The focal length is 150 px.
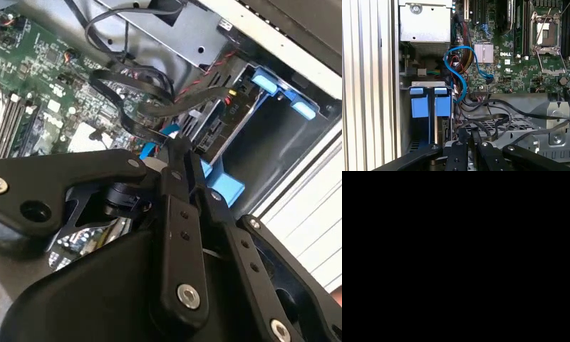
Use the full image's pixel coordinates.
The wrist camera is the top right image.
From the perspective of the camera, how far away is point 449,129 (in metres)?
0.216

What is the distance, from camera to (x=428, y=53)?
27.9cm

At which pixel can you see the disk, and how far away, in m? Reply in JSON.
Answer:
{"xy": [442, 107], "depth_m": 0.203}

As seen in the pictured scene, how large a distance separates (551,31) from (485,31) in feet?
0.539

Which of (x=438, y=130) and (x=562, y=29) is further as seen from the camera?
(x=562, y=29)

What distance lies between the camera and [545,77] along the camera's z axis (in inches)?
14.50

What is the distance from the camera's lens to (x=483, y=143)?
112 mm

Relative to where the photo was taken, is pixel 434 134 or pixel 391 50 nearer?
pixel 434 134

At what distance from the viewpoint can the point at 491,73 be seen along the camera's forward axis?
348 millimetres

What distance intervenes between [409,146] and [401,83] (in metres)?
0.122

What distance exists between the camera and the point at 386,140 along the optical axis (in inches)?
13.30

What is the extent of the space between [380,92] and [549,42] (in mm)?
404

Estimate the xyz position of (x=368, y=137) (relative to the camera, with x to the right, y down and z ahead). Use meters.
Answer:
(-0.192, 0.116, 0.333)

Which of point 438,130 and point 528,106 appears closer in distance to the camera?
point 438,130

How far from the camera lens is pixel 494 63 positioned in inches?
13.68

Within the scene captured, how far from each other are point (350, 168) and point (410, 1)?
36.3cm

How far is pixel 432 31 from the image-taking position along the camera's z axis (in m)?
0.189

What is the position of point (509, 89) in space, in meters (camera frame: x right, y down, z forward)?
(0.119, 0.010, 0.343)
